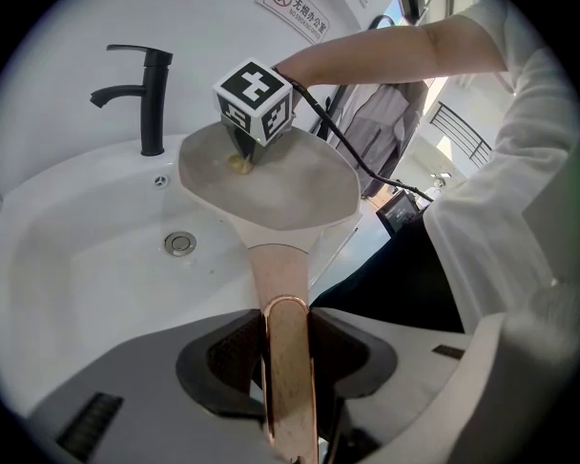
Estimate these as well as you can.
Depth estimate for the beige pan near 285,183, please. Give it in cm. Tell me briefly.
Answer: Somewhere near 31.1 centimetres.
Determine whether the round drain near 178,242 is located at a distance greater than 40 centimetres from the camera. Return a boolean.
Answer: False
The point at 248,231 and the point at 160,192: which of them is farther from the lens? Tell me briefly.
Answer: Looks like the point at 160,192.
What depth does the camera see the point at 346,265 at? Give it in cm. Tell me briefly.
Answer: Estimated at 142.3 centimetres.
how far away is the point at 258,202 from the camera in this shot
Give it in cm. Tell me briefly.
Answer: It's 27.8 centimetres away.
